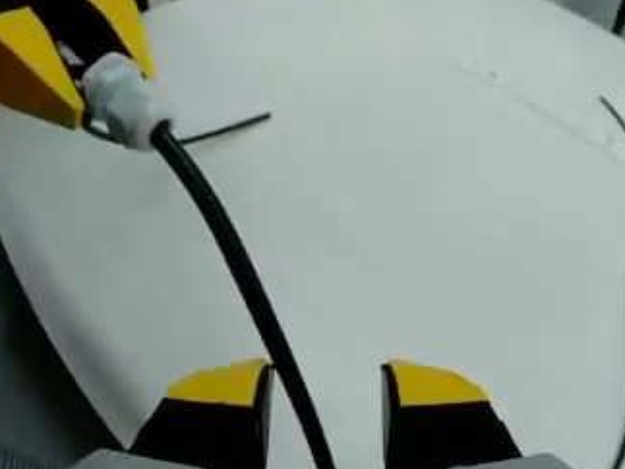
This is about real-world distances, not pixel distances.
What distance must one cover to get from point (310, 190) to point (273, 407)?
19.1 cm

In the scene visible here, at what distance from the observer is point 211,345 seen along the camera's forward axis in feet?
0.890

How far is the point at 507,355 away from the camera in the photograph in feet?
0.911

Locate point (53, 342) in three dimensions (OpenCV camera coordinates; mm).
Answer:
(-190, 88, 255)

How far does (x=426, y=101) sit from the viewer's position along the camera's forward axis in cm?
46.1

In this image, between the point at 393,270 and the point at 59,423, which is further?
the point at 393,270

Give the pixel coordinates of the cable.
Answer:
(237,247)

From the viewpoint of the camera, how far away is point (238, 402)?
8.5 cm

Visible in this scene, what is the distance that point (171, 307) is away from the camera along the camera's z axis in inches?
11.23

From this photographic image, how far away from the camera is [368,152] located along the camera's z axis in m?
0.399

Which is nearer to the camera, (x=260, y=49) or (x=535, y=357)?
(x=535, y=357)

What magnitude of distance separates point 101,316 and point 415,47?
53.2cm

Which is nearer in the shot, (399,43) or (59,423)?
(59,423)

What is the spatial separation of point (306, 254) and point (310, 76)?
258mm

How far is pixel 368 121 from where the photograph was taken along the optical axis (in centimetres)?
43.0

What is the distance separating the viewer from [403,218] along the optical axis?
351 mm

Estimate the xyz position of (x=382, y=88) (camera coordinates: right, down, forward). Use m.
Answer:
(0.086, -0.175, 0.470)

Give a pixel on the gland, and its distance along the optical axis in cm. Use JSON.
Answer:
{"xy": [120, 99], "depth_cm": 10.0}

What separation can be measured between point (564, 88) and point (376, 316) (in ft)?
1.644
